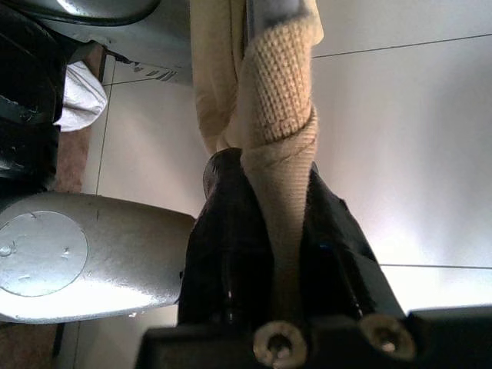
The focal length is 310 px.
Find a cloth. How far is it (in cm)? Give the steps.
Location: (84, 95)
Edges: (77, 129), (90, 71)
Span in the image = √((90 - 77)² + (129 - 71)²) = 59 px
Real span ≈ 16.7 cm
Distance = focal length · real span / span in the image = 310 · 16.7 / 59 = 87.7 cm
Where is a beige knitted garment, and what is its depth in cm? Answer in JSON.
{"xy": [270, 122], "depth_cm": 5.9}
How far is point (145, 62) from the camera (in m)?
0.307
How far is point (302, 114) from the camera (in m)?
0.060
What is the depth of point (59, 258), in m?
0.185
